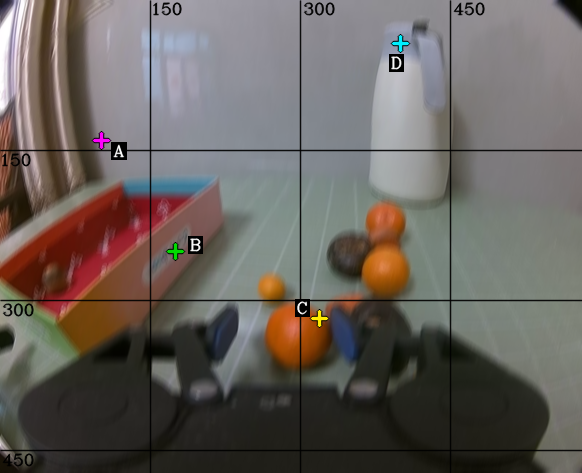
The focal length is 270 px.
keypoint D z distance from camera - 9.8 inches
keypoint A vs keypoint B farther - keypoint A
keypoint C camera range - 5.6 inches
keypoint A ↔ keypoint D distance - 28.0 inches
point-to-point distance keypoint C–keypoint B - 5.6 inches
